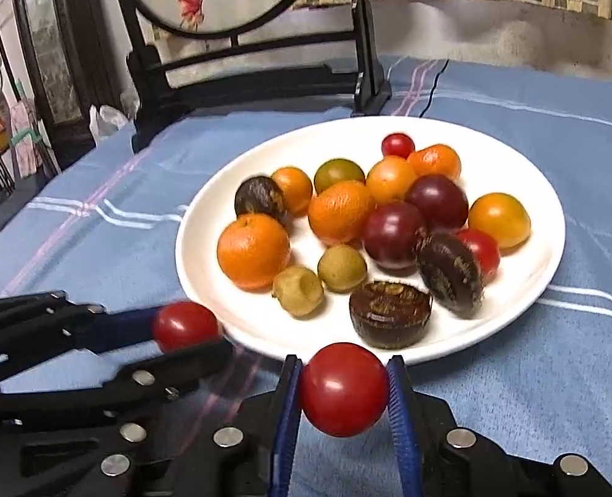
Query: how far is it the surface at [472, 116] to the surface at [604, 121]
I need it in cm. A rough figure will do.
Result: around 17 centimeters
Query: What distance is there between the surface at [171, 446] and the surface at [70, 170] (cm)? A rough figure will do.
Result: around 52 centimeters
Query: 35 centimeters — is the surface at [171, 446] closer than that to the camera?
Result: yes
